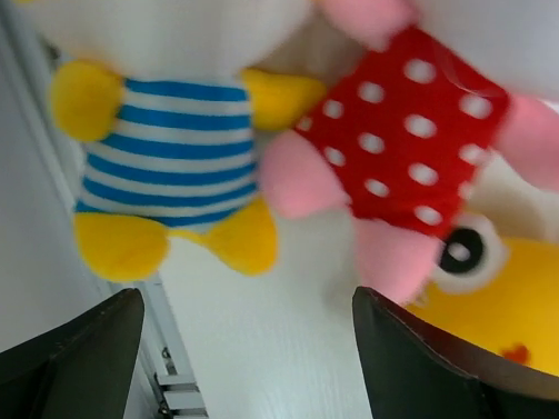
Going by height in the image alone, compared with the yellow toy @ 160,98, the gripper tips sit lower.
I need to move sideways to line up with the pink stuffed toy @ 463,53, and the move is 2.9 inches to the right.
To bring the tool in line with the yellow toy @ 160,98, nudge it left.
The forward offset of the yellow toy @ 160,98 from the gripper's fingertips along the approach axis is 2.8 inches.
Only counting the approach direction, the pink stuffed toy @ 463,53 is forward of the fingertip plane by 2.5 inches.
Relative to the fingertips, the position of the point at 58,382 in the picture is lower.
